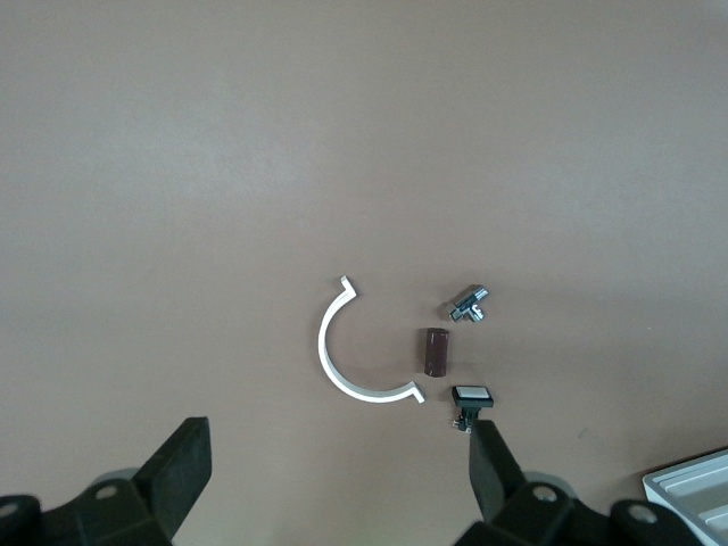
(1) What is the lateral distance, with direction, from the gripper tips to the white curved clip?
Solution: Should be 2.7 inches to the right.
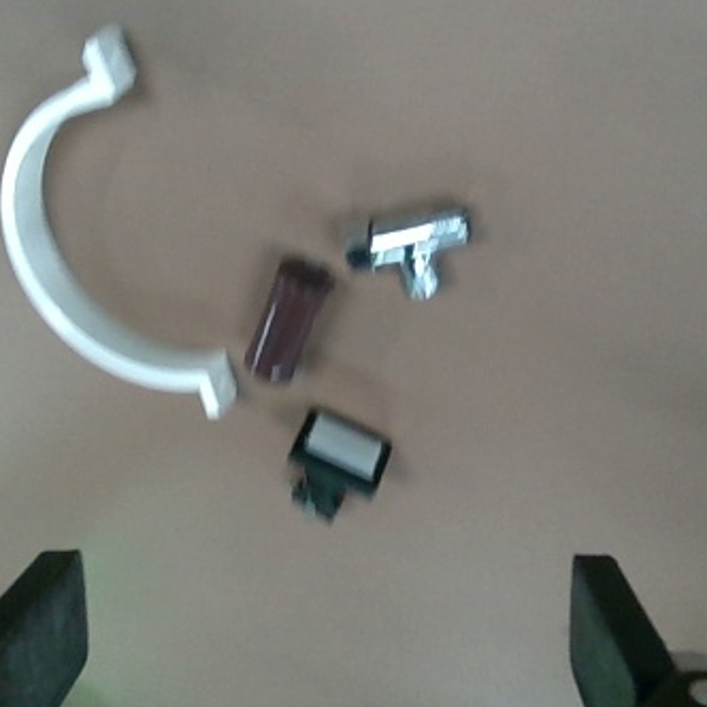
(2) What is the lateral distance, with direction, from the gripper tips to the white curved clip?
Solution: Should be 4.1 inches to the left.
